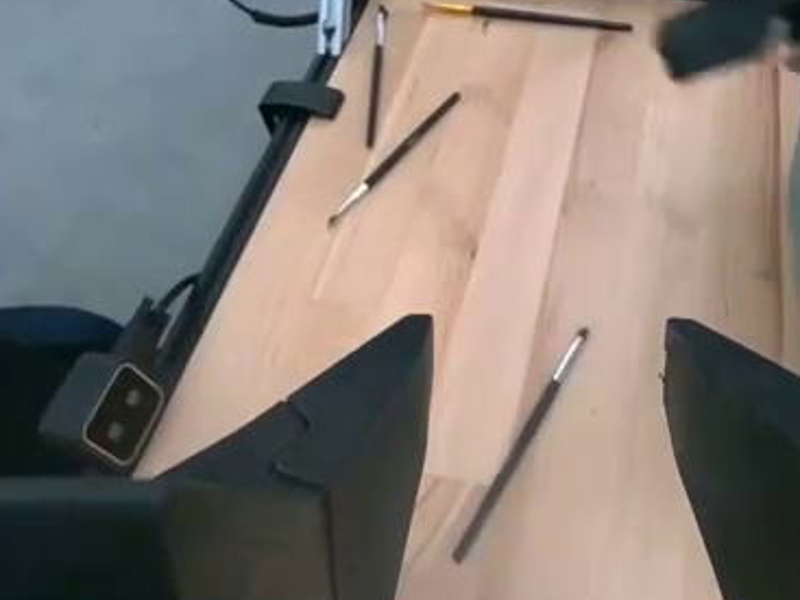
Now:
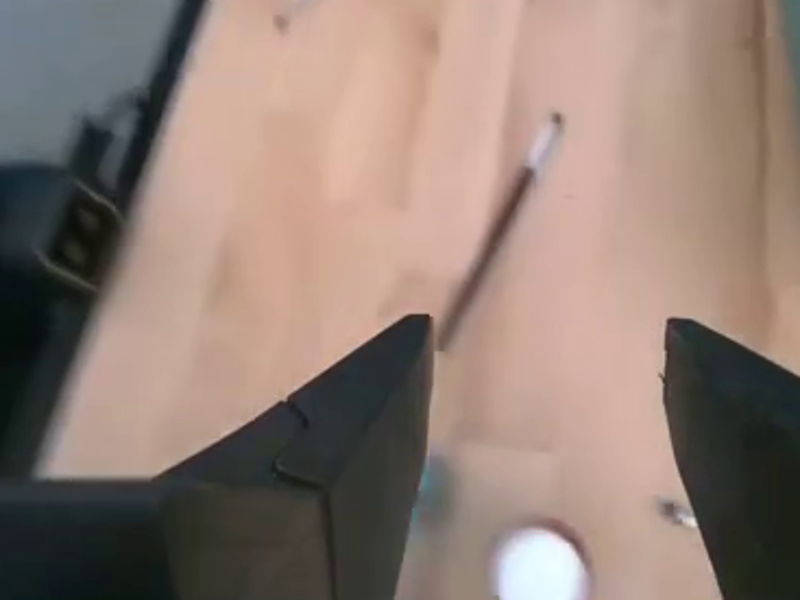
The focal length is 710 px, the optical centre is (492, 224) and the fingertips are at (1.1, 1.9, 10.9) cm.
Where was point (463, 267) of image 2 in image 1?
[488, 473]
